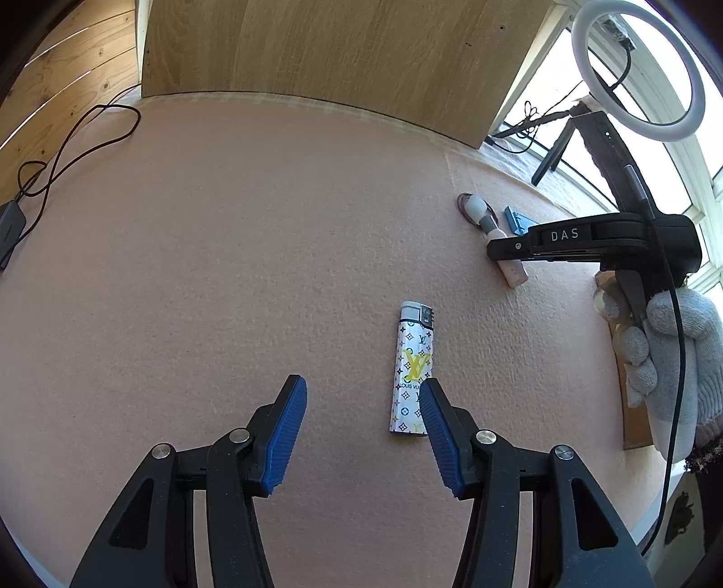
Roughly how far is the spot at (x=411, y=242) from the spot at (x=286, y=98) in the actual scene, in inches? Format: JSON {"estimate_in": 10.8}
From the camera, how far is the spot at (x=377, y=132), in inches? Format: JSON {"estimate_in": 11.2}
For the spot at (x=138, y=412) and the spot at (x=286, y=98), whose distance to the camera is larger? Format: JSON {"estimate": "spot at (x=286, y=98)"}
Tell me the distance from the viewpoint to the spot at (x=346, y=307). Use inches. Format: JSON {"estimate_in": 6.8}
